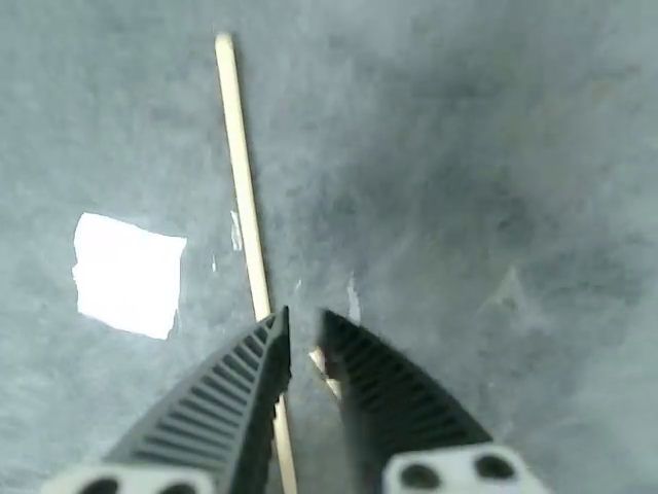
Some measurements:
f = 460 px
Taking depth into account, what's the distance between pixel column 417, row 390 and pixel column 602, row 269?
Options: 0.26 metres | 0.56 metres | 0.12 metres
0.12 metres
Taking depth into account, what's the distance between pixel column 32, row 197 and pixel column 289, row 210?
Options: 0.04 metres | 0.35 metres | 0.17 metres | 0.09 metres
0.09 metres
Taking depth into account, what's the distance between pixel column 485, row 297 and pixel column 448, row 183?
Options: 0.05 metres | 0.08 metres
0.05 metres
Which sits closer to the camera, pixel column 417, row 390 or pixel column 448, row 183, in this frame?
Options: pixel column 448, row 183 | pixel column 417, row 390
pixel column 417, row 390
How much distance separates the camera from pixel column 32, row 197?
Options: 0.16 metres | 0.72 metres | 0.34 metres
0.16 metres
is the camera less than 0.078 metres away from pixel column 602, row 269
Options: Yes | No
No
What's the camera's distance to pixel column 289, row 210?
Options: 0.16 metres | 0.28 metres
0.16 metres
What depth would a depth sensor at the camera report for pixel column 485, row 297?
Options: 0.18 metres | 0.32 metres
0.18 metres
